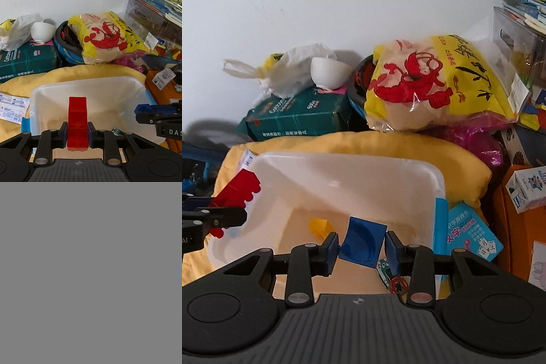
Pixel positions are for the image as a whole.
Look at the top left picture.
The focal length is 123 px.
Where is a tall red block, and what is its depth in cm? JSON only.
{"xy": [77, 120], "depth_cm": 14.2}
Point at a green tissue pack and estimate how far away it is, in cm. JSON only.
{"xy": [23, 64], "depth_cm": 36.4}
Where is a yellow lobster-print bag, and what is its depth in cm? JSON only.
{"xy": [110, 37], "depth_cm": 32.1}
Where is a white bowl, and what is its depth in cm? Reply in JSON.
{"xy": [42, 32], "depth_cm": 36.8}
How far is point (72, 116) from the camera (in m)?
0.146
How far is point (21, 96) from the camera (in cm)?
34.9
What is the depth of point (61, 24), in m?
0.423
